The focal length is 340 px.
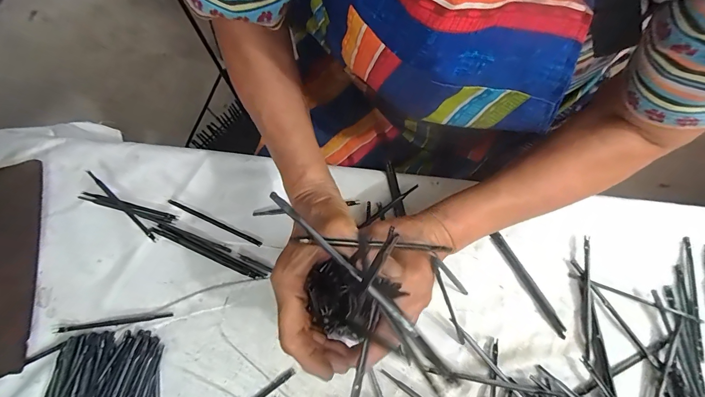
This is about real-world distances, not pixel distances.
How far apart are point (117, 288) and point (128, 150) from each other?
0.182m

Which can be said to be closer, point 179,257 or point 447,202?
point 447,202

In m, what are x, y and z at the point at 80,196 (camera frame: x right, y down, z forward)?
(-0.354, -0.003, 0.445)

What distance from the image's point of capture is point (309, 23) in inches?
18.30

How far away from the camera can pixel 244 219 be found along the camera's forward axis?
434 millimetres

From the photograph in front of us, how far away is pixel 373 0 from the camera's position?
21.0 centimetres

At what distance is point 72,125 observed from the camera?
67.6cm

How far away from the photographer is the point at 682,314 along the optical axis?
1.230 ft

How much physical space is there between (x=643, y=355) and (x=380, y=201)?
1.069 ft

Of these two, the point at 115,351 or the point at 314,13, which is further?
the point at 314,13

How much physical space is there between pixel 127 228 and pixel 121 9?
1292mm

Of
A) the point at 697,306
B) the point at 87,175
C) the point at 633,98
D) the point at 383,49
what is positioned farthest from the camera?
the point at 87,175

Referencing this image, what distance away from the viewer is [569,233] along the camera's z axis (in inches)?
16.23

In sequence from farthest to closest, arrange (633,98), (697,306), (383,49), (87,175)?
1. (87,175)
2. (697,306)
3. (633,98)
4. (383,49)

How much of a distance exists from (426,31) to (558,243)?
1.086 ft

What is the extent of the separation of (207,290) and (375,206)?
8.93 inches

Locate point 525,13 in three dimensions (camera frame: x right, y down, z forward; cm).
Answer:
(10.1, -10.8, 20.1)

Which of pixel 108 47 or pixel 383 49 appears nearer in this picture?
pixel 383 49

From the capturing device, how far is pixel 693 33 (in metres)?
0.203

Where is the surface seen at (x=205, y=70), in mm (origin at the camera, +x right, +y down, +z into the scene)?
(-507, -442, 1180)

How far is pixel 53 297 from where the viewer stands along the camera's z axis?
411 millimetres

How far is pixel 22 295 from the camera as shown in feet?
1.339

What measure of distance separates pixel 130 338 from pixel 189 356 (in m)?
0.070
